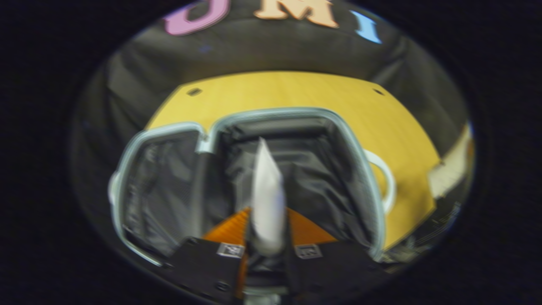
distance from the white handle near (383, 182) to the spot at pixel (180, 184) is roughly 392 mm
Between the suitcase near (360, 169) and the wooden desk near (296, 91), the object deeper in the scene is the wooden desk.
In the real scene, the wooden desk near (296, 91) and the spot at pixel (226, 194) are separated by 397 mm, point to point.
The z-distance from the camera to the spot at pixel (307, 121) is 221 mm.
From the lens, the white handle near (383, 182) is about 214 mm away.
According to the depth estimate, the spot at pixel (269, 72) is 490 mm from the camera.
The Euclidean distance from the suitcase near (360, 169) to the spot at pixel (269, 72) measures 563 mm.
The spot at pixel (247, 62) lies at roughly 433 mm from the camera.
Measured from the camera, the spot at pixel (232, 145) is 237 mm away.
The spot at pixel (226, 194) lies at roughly 180 mm from the camera.
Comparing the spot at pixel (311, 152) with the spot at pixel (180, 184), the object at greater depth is the spot at pixel (311, 152).
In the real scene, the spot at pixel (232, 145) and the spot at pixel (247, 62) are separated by 459 mm, point to point.
